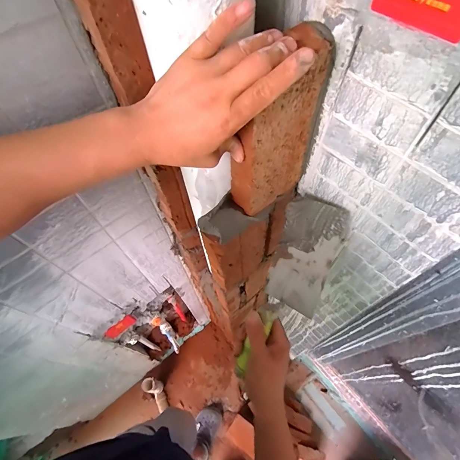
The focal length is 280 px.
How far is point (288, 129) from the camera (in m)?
0.332
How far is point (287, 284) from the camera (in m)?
0.407
